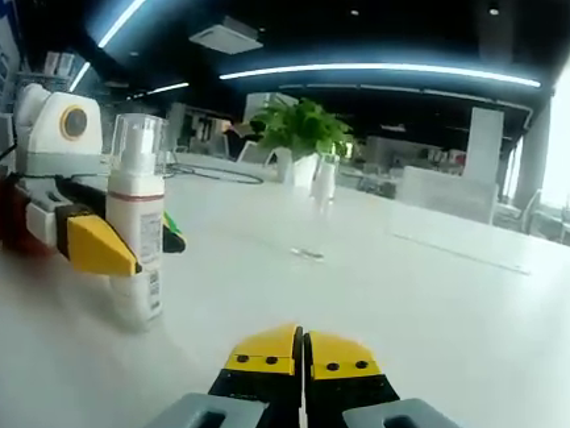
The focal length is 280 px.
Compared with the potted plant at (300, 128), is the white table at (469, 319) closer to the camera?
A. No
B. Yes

B.

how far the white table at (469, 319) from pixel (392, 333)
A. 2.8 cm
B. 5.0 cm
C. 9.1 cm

C.

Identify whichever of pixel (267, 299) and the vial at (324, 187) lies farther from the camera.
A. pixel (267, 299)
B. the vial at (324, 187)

B.

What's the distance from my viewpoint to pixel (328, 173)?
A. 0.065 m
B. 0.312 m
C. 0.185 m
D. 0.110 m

B.

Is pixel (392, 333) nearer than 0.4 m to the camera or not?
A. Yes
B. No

A.

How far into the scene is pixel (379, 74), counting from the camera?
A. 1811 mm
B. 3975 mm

B.

